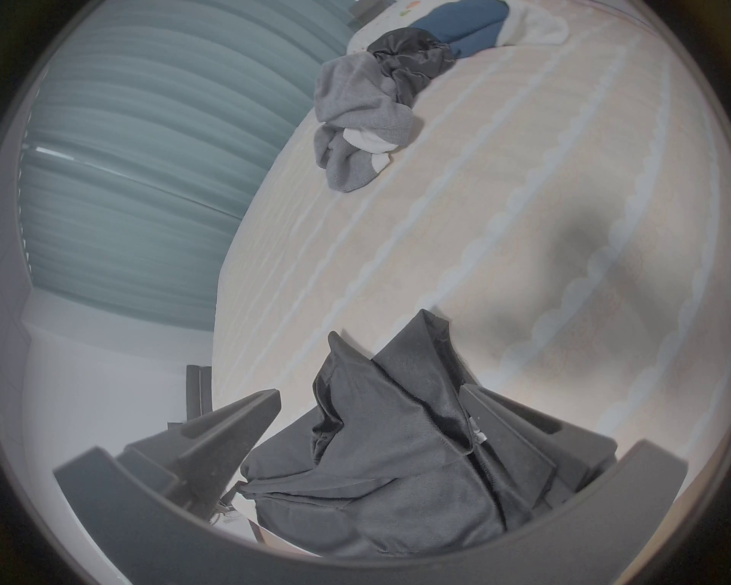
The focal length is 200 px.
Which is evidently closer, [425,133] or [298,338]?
[425,133]

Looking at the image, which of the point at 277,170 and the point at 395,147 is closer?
the point at 395,147

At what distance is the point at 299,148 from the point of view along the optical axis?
59.5 centimetres

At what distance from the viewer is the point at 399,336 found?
161 mm

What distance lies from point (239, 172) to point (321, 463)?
1.638 m

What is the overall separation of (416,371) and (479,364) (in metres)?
0.047

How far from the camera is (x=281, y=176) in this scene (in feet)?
2.139

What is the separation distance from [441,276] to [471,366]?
0.245 ft

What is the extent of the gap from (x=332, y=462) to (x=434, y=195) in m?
0.313

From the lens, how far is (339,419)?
0.648 ft

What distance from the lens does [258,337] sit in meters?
0.408

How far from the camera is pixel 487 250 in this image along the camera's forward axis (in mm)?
136

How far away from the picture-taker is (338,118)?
0.232m

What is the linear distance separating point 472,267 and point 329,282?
176 millimetres

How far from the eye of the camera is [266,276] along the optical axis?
44.7 cm

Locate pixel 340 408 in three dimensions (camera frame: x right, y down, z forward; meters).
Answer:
(-0.027, 0.126, 0.197)

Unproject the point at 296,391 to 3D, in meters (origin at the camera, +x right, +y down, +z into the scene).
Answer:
(-0.104, 0.148, 0.269)

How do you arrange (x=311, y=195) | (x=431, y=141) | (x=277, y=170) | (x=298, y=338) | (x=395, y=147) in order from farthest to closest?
(x=277, y=170), (x=311, y=195), (x=298, y=338), (x=395, y=147), (x=431, y=141)

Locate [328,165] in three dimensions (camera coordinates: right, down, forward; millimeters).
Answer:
(-61, -211, 290)

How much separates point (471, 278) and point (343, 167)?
0.254m

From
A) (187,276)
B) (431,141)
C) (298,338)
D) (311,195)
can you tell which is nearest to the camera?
(431,141)

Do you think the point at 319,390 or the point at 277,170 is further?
the point at 277,170

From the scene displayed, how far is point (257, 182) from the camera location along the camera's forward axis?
3.980ft
